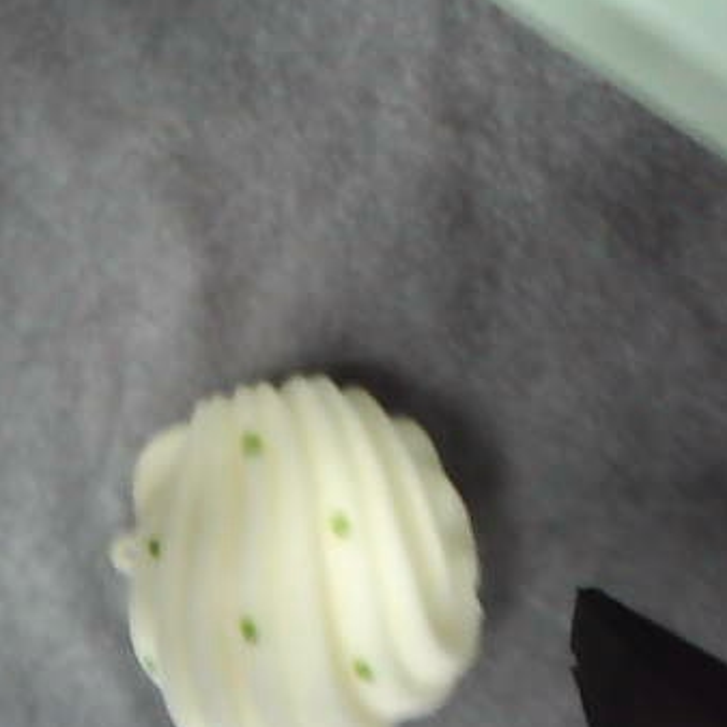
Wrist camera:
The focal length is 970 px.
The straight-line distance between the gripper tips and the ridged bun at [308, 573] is 0.015 meters.
